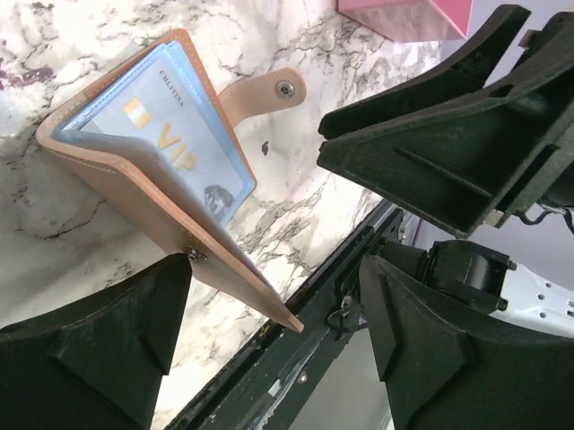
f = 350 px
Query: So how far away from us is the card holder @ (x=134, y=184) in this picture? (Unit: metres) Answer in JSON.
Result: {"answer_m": 0.101}
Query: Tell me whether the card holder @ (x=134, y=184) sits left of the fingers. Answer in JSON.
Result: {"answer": true}
